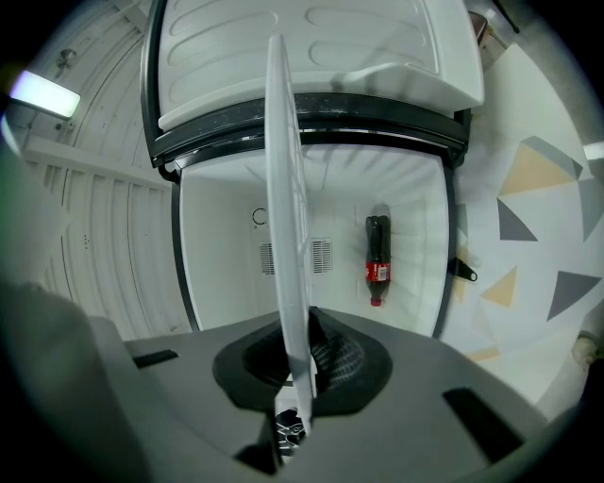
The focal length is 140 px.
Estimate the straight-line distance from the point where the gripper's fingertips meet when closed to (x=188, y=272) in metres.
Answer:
0.193

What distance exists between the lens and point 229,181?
230 millimetres

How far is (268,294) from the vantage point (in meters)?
0.397

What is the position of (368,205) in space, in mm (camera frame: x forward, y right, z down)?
(361, 172, -94)

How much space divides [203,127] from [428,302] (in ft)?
1.376

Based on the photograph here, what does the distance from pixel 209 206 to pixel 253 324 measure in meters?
0.239

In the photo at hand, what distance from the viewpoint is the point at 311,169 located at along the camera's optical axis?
0.696 feet

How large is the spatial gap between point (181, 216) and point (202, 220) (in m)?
0.039

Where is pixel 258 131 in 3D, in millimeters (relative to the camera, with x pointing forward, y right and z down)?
(128, -50, -116)

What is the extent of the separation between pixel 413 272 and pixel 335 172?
248 millimetres

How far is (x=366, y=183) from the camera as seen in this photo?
0.269 meters

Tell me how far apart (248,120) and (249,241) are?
31.4 centimetres

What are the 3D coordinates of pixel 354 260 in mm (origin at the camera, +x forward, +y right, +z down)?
(379, 136, 58)

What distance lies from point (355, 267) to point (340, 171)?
0.855ft

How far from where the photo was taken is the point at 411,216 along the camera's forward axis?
0.250 metres

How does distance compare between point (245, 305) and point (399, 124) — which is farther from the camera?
point (245, 305)

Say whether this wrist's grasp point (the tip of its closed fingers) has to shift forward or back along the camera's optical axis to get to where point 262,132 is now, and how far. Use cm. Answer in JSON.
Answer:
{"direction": "forward", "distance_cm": 2.3}

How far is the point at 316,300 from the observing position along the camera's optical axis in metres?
0.394

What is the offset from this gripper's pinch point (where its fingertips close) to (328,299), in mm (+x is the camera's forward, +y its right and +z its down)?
(284, 76, 119)

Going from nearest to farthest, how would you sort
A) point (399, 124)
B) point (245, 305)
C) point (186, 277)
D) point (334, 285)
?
point (399, 124)
point (186, 277)
point (245, 305)
point (334, 285)

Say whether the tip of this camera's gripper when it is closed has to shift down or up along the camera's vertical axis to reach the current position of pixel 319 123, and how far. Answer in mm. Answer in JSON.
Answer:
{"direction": "up", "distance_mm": 174}

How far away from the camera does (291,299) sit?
0.073m

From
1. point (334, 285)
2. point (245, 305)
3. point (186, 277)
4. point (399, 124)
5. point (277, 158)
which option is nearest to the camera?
point (277, 158)

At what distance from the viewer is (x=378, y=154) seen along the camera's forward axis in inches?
6.56

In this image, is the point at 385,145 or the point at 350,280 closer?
the point at 385,145

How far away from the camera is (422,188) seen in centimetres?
20.3

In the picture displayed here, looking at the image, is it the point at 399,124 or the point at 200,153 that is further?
the point at 200,153
